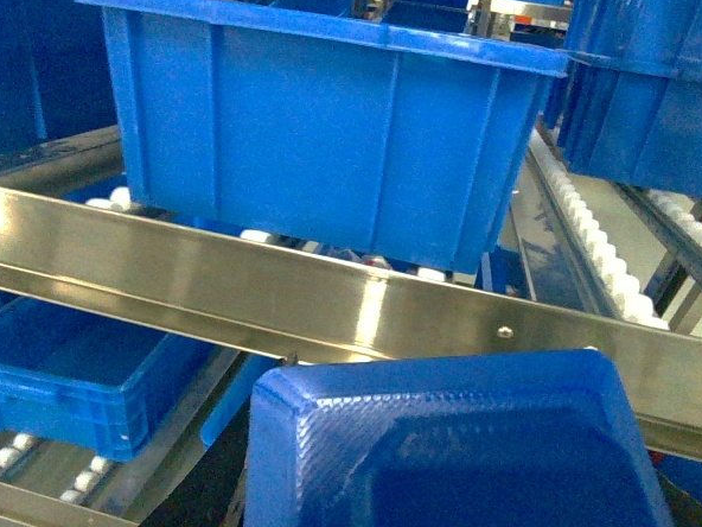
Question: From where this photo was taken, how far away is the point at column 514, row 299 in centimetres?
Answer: around 31.2cm

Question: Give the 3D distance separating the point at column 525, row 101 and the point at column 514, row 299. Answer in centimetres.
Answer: around 13.0cm

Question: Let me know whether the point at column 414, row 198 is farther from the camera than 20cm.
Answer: yes

